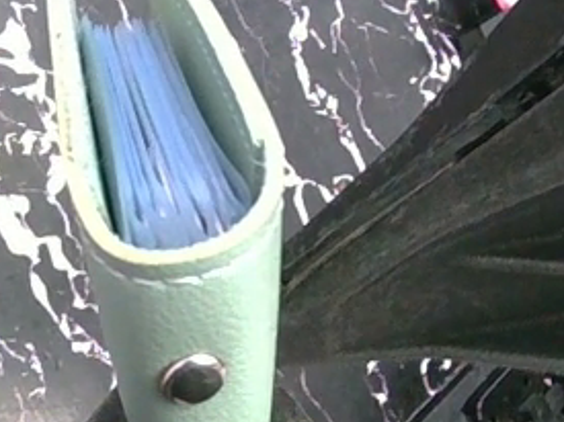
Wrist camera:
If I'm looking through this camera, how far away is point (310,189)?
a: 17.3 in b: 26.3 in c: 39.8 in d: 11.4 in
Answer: a
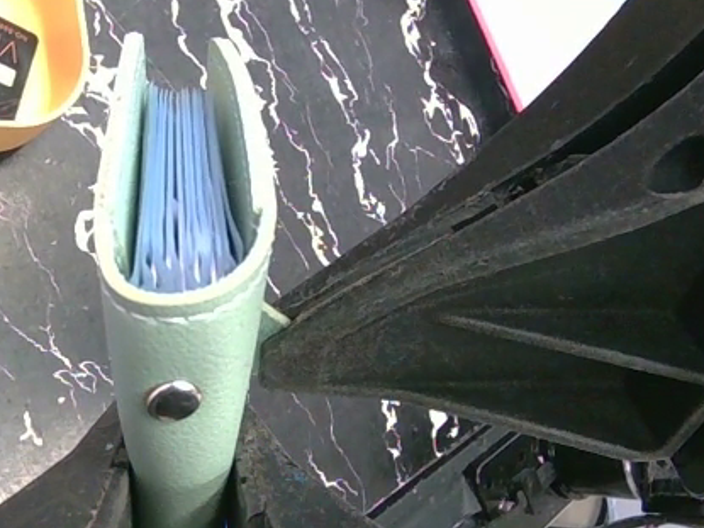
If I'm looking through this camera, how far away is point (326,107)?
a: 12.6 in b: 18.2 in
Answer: b
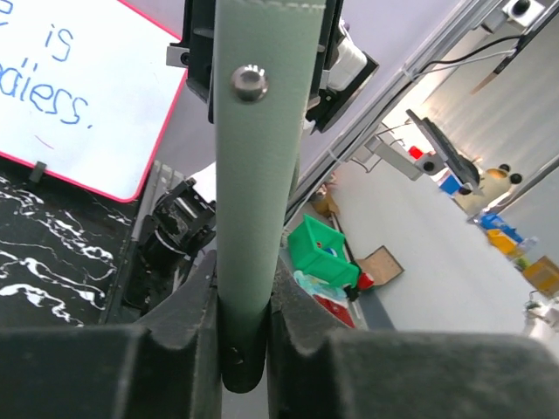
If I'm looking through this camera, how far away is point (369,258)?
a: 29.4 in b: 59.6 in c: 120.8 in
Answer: c
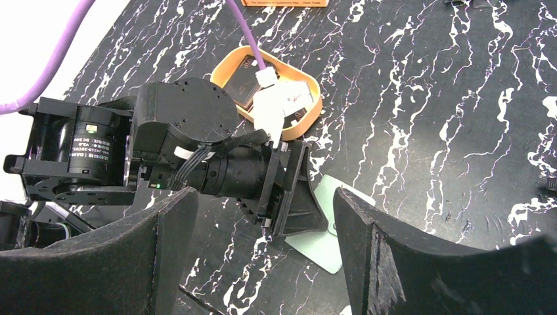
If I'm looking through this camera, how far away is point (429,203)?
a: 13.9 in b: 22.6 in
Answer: a
